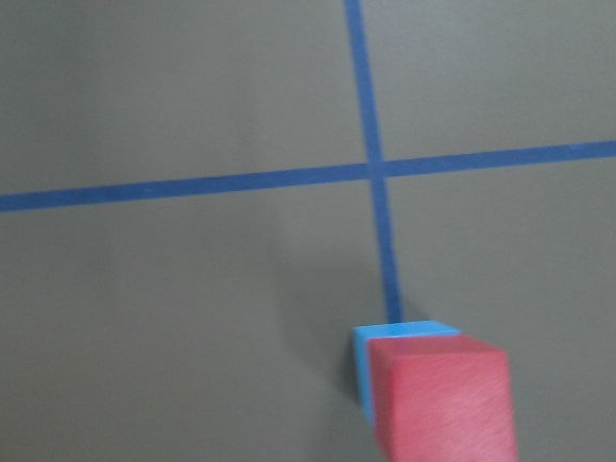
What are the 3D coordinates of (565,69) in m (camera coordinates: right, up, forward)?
(0.160, 0.100, 0.305)

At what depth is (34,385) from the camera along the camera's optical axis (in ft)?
0.937

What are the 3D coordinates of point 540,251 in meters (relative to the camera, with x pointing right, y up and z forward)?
(0.141, -0.012, 0.298)

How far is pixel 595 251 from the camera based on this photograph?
0.299 metres

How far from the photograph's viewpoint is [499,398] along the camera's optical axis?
18.7 centimetres

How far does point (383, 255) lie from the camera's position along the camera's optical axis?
0.970 ft

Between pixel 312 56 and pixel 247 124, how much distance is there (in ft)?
0.188

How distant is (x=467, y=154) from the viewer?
0.985 feet

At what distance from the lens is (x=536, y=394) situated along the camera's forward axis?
0.960 ft

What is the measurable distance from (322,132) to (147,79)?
0.109 metres

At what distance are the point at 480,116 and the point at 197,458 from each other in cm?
26.5

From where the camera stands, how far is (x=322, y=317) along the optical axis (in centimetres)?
29.3

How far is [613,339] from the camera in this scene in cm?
29.6

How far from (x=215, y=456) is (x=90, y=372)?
0.087 metres

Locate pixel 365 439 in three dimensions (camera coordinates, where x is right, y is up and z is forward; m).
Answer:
(0.034, -0.123, 0.289)

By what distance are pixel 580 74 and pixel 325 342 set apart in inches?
8.99

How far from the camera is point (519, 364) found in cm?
29.4

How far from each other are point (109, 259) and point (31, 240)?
4.7cm
